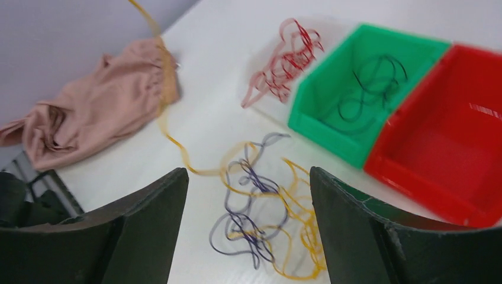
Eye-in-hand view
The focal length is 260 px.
Query: Suppose a fan blew on the green plastic bin at [353, 91] from the side that faces away from the centre of the picture. Which way would it get pushed, right or left?
A. right
B. left
Result: B
Query: Which border of the image, right or left, is farther from the pink cloth at [103, 106]?
A. right
B. left
Result: A
